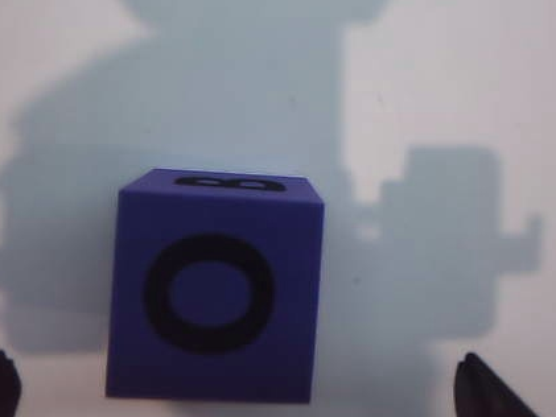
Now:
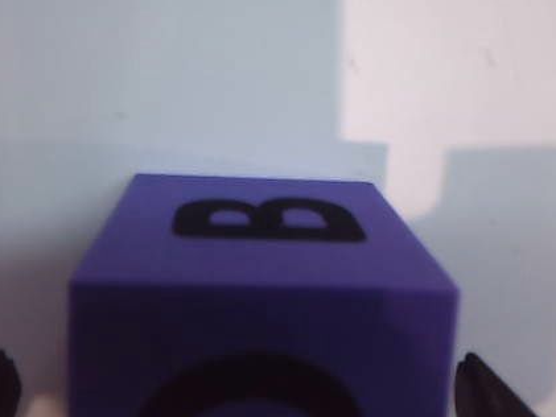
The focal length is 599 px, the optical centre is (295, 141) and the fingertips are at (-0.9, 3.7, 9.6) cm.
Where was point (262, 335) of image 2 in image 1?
[219, 222]
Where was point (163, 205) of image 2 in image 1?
[169, 177]
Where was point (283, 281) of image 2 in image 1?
[231, 194]
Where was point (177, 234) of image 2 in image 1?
[177, 184]
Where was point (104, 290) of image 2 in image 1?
[136, 192]
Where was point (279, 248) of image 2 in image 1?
[233, 189]
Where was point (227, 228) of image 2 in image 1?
[206, 184]
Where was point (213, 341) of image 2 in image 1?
[192, 224]
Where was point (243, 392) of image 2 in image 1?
[208, 255]
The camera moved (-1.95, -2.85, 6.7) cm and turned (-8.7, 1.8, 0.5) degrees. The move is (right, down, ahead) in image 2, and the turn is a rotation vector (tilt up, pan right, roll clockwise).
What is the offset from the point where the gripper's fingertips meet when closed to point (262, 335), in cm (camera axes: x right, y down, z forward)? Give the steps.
Same point in image 1: (219, 222)
Lens distortion: small
With the camera's turn undone = (219, 222) rotated by (8.7, -1.8, -0.5) degrees = (201, 131)
Parallax in y = 131 - 335 = -204 px
Pixels from centre = 131 - 141 = -10 px
Depth = (focal length * move down - pixels from centre * move ahead) / parallax = (599 * (-2.85) - (-10) * 6.7) / (-204) = (-1707.15 - (-67)) / (-204) = -1640.15 / (-204) = 8.0 cm
Right of the camera = (x - centre x) * depth / focal length = (262 - 295) * 8.0 / 599 = -0.4 cm
Down from the camera = (y - centre y) * depth / focal length = (335 - 141) * 8.0 / 599 = 2.6 cm
Offset = (right, down, depth) - fingertips = (-0.4, 2.6, 8.0) - (-0.9, 3.7, 9.6) = (0.5, -1.1, -1.6) cm
Between the fingers? maybe
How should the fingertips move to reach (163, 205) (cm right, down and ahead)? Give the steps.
Same point in image 1: (169, 177)
Lens distortion: small
With the camera's turn undone = (169, 177) rotated by (8.7, -1.8, -0.5) degrees = (149, 87)
Parallax in y = 87 - 205 = -118 px
Pixels from centre = 87 - 141 = -54 px
Depth = (focal length * move down - pixels from centre * move ahead) / parallax = (599 * (-2.85) - (-54) * 6.7) / (-118) = (-1707.15 - (-361.8)) / (-118) = -1345.35 / (-118) = 11.4 cm
Right of the camera = (x - centre x) * depth / focal length = (163 - 295) * 11.4 / 599 = -2.5 cm
Down from the camera = (y - centre y) * depth / focal length = (205 - 141) * 11.4 / 599 = 1.2 cm
Offset = (right, down, depth) - fingertips = (-2.5, 1.2, 11.4) - (-0.9, 3.7, 9.6) = (-1.6, -2.5, 1.8) cm
Between the fingers? no
